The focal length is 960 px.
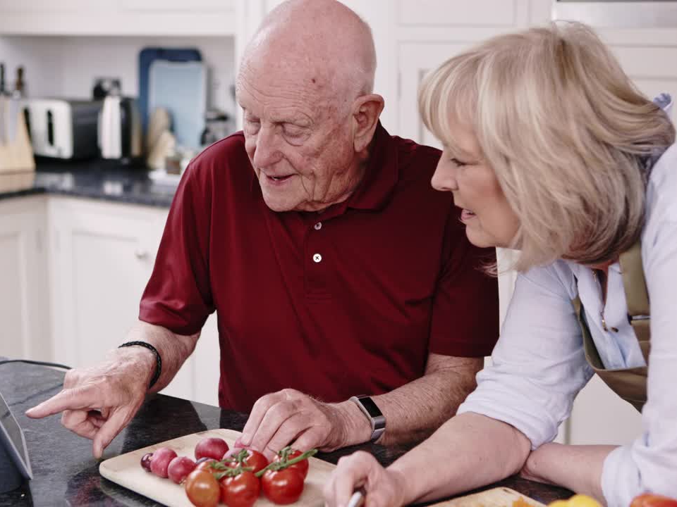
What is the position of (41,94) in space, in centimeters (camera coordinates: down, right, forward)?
(-69, -128, 415)

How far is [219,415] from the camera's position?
56.5 inches

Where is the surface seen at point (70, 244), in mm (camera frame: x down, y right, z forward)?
(-31, -947, 3397)

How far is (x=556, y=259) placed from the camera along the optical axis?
3.98 ft

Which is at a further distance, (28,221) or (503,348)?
(28,221)

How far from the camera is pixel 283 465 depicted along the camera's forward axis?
3.73 ft

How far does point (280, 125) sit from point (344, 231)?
0.76 feet

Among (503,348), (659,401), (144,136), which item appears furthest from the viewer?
(144,136)

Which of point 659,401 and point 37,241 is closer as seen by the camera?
point 659,401

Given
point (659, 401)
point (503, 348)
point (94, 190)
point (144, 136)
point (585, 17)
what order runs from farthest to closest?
point (144, 136) → point (94, 190) → point (585, 17) → point (503, 348) → point (659, 401)

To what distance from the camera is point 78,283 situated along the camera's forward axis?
343 centimetres

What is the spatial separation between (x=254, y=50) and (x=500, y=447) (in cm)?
74

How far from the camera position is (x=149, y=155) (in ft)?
12.6

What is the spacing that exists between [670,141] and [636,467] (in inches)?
15.9

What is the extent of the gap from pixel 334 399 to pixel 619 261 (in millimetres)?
654

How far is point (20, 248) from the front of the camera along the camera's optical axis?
337 cm

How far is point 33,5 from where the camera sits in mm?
3790

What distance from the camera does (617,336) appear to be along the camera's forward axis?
1.29 m

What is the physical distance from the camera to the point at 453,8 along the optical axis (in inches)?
105

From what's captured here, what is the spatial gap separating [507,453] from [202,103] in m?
2.75

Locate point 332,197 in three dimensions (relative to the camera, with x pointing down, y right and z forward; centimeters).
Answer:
(-10, -1, 166)

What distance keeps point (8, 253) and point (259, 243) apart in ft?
6.19

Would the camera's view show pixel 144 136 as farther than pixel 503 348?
Yes
